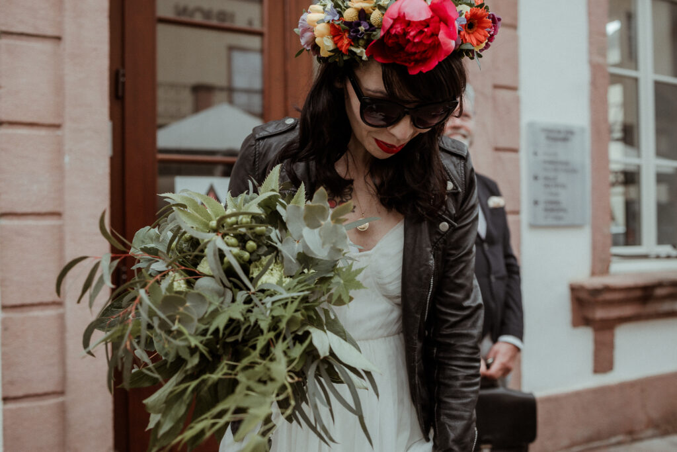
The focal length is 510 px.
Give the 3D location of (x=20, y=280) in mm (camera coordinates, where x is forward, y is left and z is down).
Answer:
(2186, 1353, 231)

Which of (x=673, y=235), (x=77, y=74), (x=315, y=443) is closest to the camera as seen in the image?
(x=315, y=443)

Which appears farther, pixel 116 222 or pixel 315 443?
pixel 116 222

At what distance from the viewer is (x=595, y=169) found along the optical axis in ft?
11.4

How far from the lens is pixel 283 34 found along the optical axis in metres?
2.84

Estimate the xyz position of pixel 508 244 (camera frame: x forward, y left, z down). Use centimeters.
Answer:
(252, -83, 9)

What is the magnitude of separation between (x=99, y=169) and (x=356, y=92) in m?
1.58

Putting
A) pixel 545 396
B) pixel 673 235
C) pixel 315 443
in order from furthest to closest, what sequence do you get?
pixel 673 235 → pixel 545 396 → pixel 315 443

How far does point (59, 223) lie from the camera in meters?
2.25

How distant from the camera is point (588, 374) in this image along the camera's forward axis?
3.47 metres

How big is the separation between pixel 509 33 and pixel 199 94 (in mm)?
1920

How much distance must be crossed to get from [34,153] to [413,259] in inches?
70.8

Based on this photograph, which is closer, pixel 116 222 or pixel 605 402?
pixel 116 222

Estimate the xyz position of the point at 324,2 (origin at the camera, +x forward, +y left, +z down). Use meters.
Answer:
(1.19, 0.03, -0.52)

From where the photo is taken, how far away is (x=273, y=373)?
669 mm

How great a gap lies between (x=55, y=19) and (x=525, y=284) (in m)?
2.91

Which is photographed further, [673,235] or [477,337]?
[673,235]

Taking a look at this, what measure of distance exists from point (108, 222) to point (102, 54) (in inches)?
29.7

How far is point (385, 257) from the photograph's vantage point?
4.28 ft

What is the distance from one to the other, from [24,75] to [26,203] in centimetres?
54

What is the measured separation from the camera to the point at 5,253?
7.10 feet

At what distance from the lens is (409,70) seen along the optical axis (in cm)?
106

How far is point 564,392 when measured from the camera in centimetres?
333
